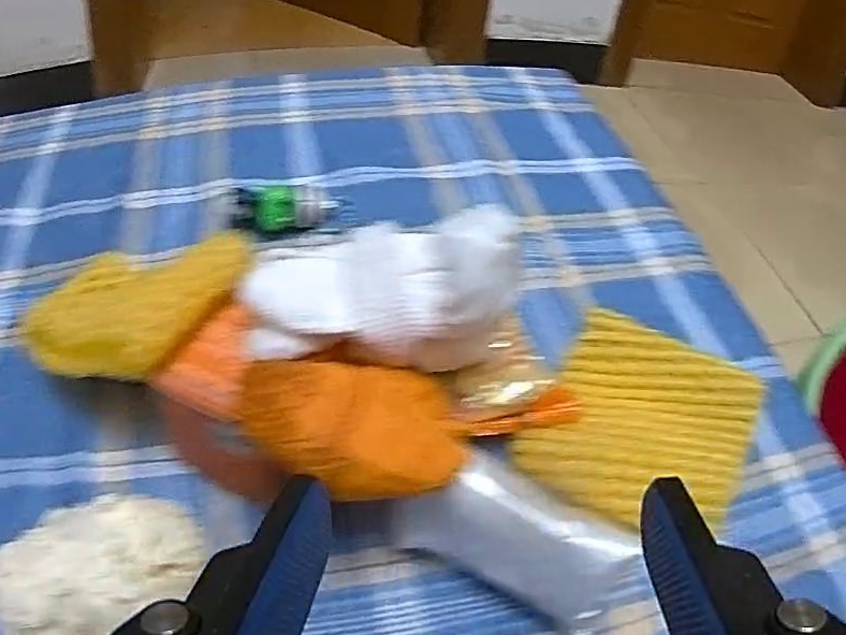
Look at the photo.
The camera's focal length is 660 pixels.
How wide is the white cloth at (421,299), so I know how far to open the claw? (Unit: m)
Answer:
0.042
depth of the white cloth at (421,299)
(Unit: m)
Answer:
0.185
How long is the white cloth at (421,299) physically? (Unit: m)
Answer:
0.076
